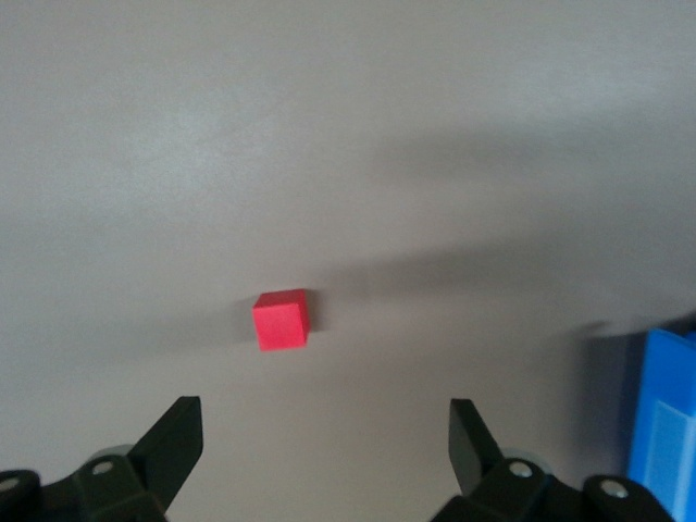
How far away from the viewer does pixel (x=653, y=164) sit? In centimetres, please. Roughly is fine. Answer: The depth is 30 centimetres.
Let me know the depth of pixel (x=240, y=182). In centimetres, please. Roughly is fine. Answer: About 31 centimetres.
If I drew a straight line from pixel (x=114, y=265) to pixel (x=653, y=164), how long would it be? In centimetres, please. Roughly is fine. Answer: 42 centimetres or so.
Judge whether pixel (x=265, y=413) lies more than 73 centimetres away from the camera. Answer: No
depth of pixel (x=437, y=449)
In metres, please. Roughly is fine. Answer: Its depth is about 0.37 metres.
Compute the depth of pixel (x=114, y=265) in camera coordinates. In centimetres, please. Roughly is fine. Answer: Looks like 33 centimetres.
